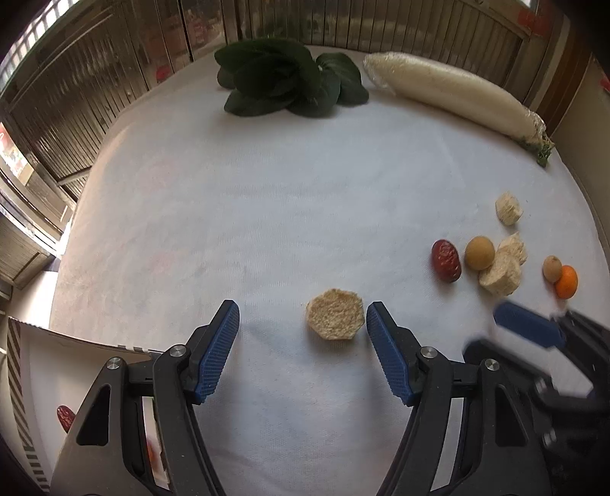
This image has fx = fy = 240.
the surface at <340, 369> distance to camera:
4.5 inches
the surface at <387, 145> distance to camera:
7.5 inches
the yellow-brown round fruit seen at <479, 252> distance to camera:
4.9 inches
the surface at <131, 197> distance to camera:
6.6 inches
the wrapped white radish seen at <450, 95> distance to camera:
7.8 inches
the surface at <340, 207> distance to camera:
6.3 inches
